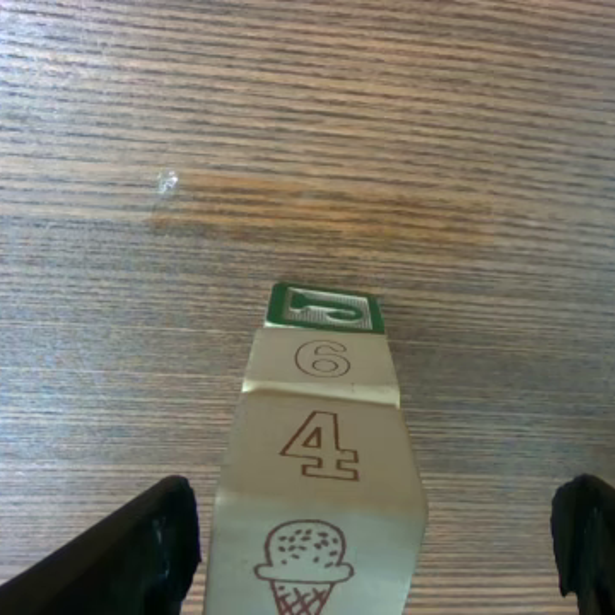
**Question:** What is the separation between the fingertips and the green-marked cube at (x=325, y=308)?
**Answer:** 6.4 centimetres.

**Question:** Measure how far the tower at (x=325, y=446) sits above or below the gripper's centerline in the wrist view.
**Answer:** 1.2 centimetres up.

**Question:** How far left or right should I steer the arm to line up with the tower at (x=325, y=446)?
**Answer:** 0.9 centimetres left.

